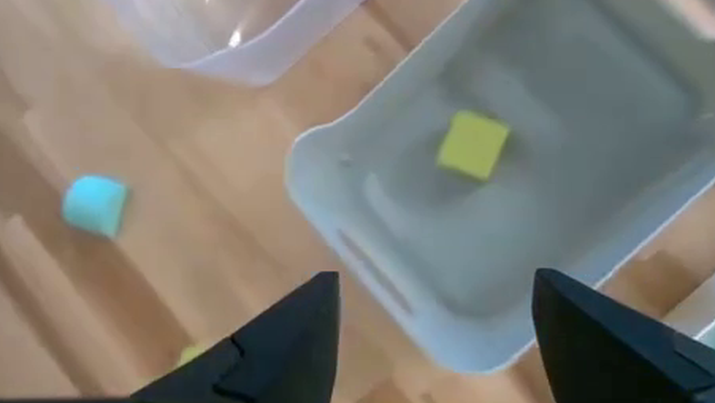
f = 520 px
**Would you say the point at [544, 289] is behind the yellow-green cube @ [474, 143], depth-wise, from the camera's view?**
nope

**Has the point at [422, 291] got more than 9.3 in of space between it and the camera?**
yep

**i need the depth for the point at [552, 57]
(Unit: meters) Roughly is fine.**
around 0.29 m

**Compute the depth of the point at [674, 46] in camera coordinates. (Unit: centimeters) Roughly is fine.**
around 26 cm

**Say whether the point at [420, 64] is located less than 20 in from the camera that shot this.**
yep

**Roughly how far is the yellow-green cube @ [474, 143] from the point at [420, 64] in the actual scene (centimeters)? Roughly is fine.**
around 5 cm

